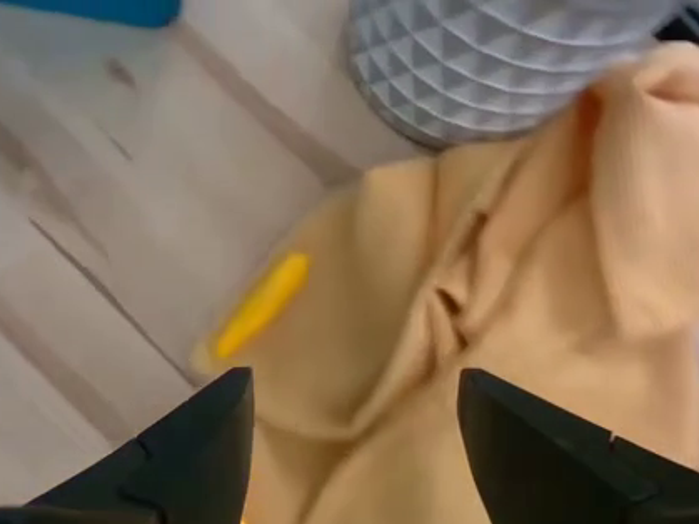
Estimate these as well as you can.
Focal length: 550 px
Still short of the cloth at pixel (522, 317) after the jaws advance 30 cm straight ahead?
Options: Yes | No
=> No
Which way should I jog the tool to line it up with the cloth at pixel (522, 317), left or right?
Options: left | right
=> right
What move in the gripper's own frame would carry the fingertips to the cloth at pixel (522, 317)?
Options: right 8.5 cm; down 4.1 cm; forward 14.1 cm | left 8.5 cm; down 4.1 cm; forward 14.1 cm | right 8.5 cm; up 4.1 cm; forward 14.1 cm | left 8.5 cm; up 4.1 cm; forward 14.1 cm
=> right 8.5 cm; down 4.1 cm; forward 14.1 cm
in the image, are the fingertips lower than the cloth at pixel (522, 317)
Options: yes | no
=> yes
